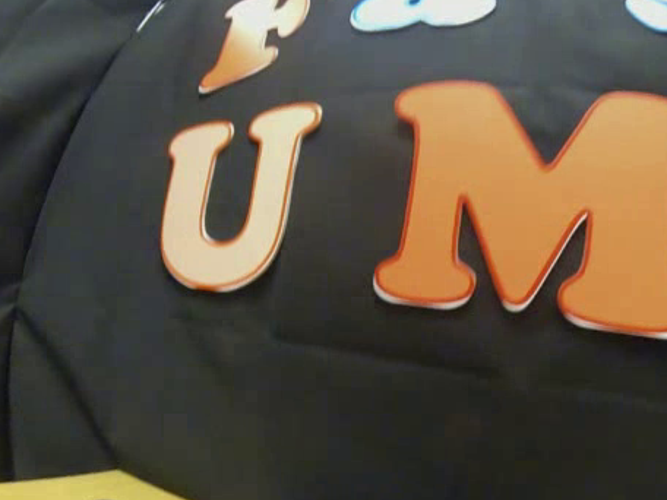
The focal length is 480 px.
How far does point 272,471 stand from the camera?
0.451 meters

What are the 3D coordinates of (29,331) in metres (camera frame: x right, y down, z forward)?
(-0.521, 0.123, 0.664)

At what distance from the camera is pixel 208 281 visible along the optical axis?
536 mm

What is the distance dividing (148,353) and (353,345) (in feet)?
0.970

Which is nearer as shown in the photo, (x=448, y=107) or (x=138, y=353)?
(x=448, y=107)

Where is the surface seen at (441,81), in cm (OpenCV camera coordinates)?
(10.9, -21.3, 46.9)

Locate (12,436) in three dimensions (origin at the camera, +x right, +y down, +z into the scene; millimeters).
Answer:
(-632, 353, 671)

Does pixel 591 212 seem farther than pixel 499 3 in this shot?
No

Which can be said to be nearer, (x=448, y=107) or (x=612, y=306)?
(x=612, y=306)

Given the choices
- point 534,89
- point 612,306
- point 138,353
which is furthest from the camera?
point 138,353

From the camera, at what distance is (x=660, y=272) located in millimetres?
315

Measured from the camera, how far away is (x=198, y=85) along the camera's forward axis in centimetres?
67.5

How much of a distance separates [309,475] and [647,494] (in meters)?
0.338

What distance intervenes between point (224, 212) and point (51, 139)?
0.481 meters

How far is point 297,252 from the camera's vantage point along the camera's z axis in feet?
1.604

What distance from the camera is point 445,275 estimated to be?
1.342ft

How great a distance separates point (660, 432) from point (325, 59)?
59.4 centimetres

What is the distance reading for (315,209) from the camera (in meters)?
0.493

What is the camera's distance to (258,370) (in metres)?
0.483

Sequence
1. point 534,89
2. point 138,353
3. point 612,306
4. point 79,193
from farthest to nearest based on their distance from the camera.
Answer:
point 79,193, point 138,353, point 534,89, point 612,306

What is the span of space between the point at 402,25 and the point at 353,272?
36.4 cm

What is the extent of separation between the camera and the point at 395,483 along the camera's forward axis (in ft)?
1.278

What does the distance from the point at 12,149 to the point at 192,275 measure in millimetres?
524
